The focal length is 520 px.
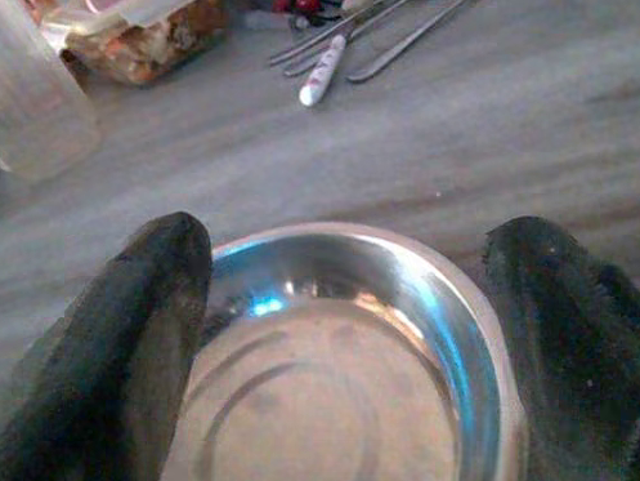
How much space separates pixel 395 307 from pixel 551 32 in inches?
7.79

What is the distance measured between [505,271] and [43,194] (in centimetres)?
33.7

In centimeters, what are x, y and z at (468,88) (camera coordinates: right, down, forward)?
(7.6, -7.9, 26.6)

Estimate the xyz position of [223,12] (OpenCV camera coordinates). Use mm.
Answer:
(-82, -194, 430)

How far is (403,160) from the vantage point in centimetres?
24.0

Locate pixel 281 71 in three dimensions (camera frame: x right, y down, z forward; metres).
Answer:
(-0.027, -0.117, 0.355)

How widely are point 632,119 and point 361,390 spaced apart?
15.6 cm

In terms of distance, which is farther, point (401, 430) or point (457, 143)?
point (457, 143)

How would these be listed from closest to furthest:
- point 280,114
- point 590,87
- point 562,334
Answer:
point 562,334 < point 590,87 < point 280,114

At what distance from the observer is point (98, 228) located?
287mm

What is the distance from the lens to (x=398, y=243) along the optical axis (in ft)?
0.538

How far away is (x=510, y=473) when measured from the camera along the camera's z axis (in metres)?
0.113

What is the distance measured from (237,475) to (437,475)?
5.7 cm

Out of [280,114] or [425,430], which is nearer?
[425,430]

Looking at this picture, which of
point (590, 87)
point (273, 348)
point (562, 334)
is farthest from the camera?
point (590, 87)

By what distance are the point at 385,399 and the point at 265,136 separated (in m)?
0.186

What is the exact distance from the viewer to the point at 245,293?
194 mm

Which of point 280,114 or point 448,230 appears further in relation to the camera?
point 280,114

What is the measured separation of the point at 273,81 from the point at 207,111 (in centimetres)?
4.9

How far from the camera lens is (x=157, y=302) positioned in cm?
7.3

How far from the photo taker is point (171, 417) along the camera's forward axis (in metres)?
0.081

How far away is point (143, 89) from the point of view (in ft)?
1.379

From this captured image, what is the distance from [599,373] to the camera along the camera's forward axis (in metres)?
0.065
